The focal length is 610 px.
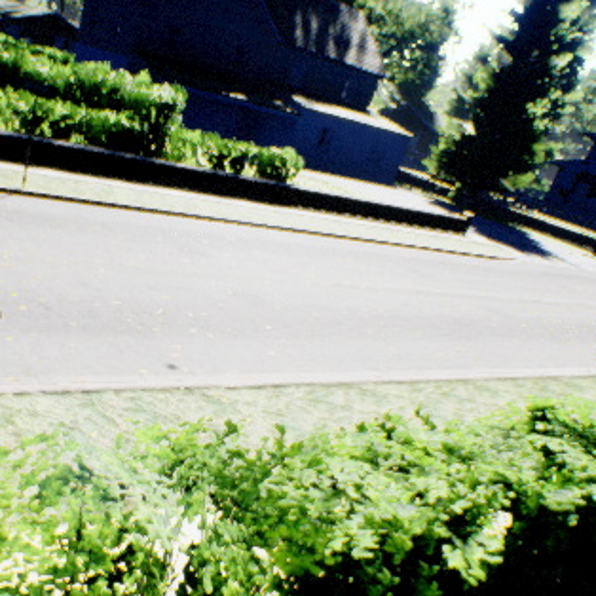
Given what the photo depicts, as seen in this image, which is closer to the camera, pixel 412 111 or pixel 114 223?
pixel 114 223

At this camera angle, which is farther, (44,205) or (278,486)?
(44,205)

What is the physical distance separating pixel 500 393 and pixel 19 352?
769 centimetres

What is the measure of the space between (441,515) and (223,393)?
14.2 ft

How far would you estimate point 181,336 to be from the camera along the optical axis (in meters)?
8.89

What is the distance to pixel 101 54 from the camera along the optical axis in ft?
132

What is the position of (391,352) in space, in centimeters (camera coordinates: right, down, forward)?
(159, 100, 1134)

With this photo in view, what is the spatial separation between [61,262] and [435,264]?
1372 cm

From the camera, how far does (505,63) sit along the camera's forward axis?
145 feet

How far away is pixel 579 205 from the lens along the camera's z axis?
61963mm

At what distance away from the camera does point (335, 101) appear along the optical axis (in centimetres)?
4679

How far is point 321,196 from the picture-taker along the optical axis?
23893 millimetres

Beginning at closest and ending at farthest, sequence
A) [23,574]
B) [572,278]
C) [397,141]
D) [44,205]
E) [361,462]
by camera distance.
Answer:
[23,574], [361,462], [44,205], [572,278], [397,141]

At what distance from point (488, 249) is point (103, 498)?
2603cm

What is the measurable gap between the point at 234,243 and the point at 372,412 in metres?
8.06

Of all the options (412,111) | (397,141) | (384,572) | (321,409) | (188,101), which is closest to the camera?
(384,572)

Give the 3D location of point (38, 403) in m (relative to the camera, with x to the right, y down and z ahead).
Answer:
(-2.66, 1.08, 5.82)

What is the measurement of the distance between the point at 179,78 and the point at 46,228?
25.7 metres

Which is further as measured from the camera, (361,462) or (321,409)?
(321,409)

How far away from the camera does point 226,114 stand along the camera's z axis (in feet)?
140

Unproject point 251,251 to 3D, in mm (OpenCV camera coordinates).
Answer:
(-1225, -1117, 15186)

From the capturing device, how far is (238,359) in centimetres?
882

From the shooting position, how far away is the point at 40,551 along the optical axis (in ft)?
10.4
